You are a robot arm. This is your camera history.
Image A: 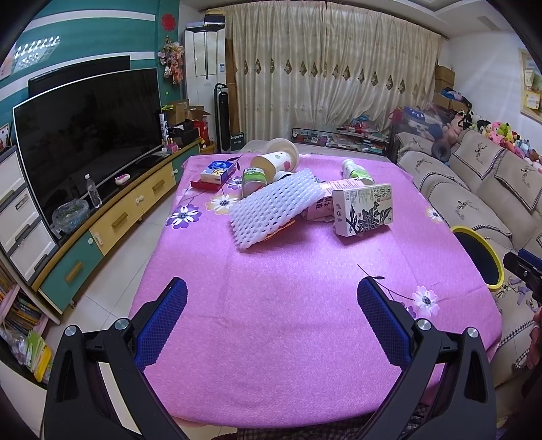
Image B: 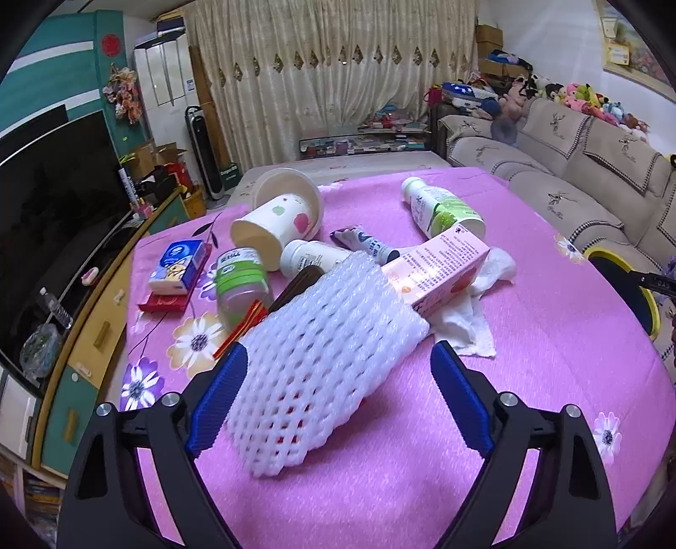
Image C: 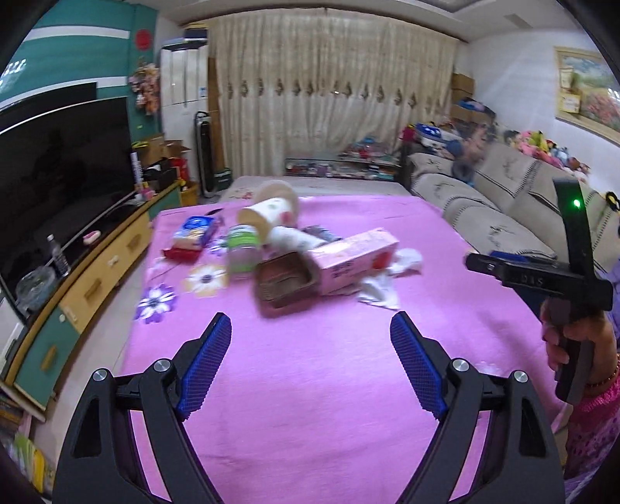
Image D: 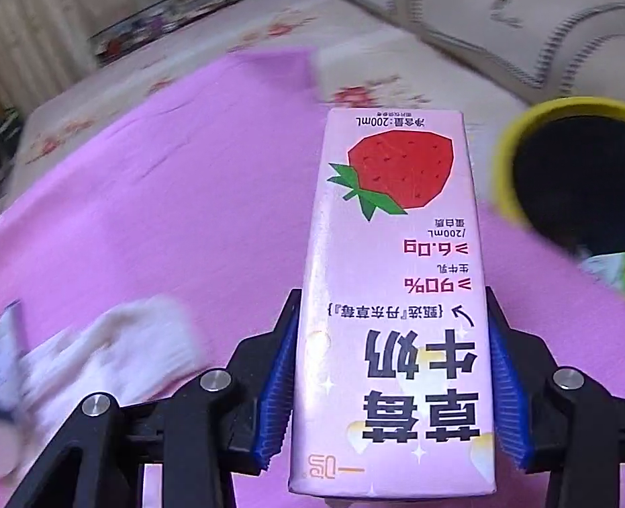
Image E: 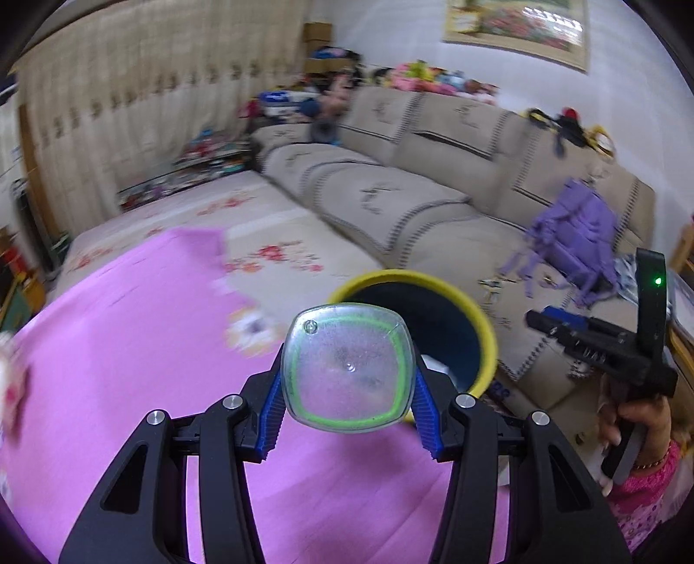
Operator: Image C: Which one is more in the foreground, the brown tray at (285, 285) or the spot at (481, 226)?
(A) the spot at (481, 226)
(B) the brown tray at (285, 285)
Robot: (B) the brown tray at (285, 285)
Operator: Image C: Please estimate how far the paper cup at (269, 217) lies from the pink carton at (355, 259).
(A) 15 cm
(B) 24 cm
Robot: (A) 15 cm
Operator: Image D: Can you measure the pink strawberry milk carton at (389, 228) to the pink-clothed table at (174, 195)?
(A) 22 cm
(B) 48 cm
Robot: (A) 22 cm
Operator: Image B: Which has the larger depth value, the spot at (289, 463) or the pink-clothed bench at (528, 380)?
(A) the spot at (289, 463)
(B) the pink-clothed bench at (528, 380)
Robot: (B) the pink-clothed bench at (528, 380)
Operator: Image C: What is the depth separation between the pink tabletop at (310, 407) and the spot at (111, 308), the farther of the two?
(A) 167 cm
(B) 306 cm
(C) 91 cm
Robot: (C) 91 cm
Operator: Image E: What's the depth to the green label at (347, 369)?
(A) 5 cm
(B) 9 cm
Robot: (B) 9 cm
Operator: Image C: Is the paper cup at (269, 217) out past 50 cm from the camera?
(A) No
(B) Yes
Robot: (A) No
